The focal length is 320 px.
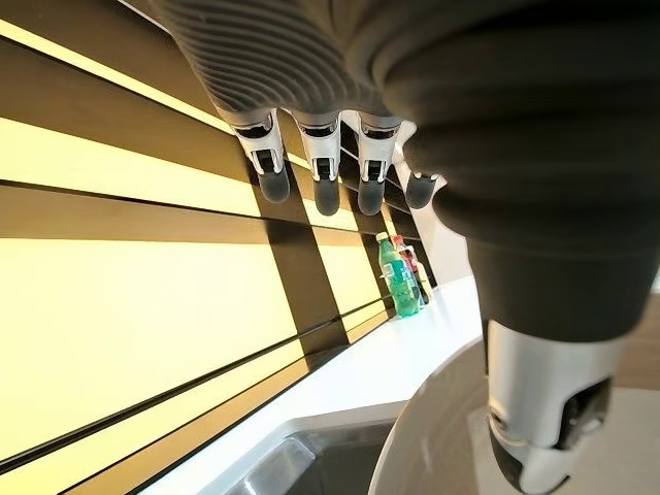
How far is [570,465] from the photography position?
0.07 metres

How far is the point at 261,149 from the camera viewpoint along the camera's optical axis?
146mm

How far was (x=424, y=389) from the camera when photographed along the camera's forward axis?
15.4cm

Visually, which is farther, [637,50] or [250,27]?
[250,27]

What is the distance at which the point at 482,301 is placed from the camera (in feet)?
0.23

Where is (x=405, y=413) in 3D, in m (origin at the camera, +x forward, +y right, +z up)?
(0.147, 0.031, -0.067)

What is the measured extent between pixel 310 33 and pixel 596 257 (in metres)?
0.07

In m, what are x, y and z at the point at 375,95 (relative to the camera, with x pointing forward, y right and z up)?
(0.084, 0.010, 0.044)

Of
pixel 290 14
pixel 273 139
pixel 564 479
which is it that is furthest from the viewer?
pixel 273 139

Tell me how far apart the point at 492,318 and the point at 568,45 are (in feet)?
0.15

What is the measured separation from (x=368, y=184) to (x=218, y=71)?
12.0 centimetres

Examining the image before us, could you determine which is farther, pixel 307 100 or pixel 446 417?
pixel 446 417

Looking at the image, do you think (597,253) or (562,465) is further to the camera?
(562,465)

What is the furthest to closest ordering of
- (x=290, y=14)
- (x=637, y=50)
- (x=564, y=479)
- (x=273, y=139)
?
(x=273, y=139)
(x=564, y=479)
(x=290, y=14)
(x=637, y=50)

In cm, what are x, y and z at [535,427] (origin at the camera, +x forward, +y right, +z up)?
(7.0, 4.3, -3.5)

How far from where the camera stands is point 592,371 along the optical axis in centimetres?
6.1

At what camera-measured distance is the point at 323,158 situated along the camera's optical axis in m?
0.17

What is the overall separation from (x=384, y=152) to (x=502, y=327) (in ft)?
0.41

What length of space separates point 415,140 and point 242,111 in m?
0.06

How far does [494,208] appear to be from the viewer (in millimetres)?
57

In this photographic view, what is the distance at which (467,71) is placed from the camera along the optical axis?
0.05 m

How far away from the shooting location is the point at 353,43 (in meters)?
0.06
